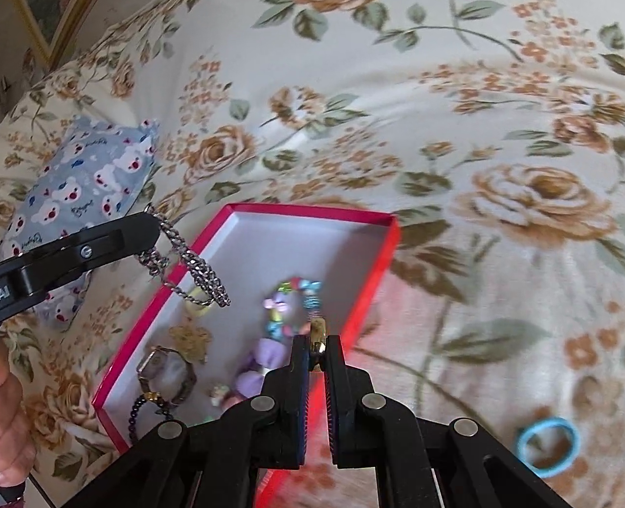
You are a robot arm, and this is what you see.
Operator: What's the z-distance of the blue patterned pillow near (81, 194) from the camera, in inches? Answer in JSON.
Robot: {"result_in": 20.3}
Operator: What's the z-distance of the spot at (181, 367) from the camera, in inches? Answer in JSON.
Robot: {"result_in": 9.8}
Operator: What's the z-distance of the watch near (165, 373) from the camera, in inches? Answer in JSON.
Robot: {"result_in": 9.9}
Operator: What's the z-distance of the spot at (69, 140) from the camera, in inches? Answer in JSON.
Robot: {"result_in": 22.0}
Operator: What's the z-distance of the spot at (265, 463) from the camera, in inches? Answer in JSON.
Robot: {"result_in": 2.5}
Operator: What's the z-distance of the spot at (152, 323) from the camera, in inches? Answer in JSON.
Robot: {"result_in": 11.3}
